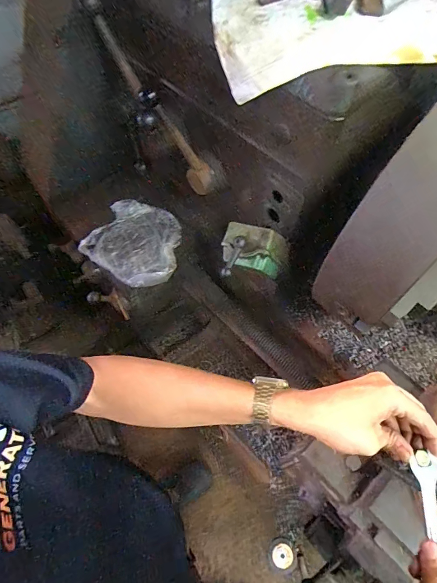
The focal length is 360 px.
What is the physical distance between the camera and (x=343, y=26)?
474 millimetres

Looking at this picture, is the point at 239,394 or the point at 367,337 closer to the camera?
the point at 239,394

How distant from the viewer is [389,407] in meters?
0.339

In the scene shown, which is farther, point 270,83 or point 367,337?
point 367,337

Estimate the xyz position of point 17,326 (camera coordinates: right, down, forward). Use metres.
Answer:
(-0.585, 0.101, 1.061)

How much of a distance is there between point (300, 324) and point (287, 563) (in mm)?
864

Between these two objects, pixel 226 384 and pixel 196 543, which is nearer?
pixel 226 384

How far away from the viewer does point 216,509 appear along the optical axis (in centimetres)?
130.5

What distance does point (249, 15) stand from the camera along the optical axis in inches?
19.69

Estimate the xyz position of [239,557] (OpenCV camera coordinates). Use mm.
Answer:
(70, 890, 1219)

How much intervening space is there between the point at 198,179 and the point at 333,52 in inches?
12.24

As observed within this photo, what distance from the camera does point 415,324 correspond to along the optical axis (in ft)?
2.636

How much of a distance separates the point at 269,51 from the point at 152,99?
7.31 inches

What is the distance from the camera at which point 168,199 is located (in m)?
0.866

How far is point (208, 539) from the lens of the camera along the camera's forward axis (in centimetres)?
125.8

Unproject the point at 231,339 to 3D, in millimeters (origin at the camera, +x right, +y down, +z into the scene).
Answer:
(35, 128, 970)

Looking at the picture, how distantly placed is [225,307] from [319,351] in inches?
10.32

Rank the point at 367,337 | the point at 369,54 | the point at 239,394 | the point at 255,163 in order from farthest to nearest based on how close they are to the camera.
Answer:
1. the point at 367,337
2. the point at 255,163
3. the point at 369,54
4. the point at 239,394

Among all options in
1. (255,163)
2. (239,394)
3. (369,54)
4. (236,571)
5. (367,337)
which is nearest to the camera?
(239,394)

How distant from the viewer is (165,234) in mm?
873

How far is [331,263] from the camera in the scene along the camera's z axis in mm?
483

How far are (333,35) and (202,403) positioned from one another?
480 millimetres

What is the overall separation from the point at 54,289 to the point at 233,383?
0.806 metres
